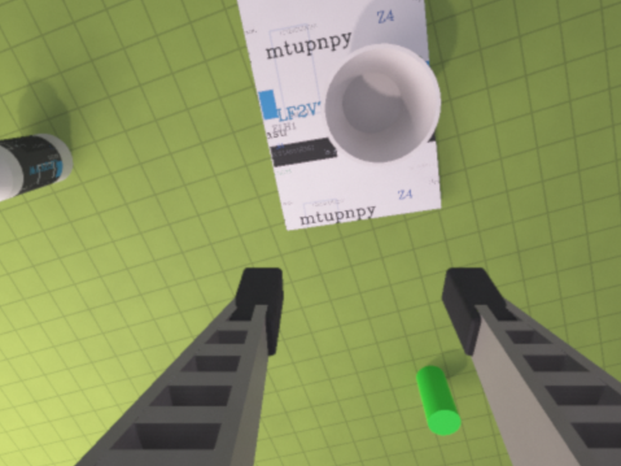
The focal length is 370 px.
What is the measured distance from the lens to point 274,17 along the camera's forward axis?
0.312 metres

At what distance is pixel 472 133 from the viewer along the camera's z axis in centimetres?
34.7

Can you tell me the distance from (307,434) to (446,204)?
35.2cm

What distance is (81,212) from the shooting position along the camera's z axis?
41.3 centimetres

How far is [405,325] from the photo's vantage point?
434 millimetres

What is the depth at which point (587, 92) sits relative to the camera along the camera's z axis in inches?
12.77

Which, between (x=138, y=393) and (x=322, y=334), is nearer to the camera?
(x=322, y=334)

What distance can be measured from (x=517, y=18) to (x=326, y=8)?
0.171m

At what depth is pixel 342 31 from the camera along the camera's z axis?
0.312m

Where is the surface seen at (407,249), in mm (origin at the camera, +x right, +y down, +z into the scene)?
(106, 17, 399)

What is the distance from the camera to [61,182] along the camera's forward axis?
1.318 feet

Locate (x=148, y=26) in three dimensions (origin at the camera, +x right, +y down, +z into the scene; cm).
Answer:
(-15.0, -19.3, 33.5)

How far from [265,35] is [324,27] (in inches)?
2.12

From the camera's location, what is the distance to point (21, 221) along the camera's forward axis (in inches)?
16.67

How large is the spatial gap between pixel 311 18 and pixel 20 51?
0.933ft

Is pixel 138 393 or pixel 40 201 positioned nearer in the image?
pixel 40 201

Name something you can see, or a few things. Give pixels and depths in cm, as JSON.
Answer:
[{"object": "book", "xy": [298, 62], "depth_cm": 32.5}, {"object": "bottle", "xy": [0, 169], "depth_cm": 31.5}, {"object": "cylinder", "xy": [437, 401], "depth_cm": 40.4}, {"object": "cup", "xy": [380, 105], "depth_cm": 32.9}]
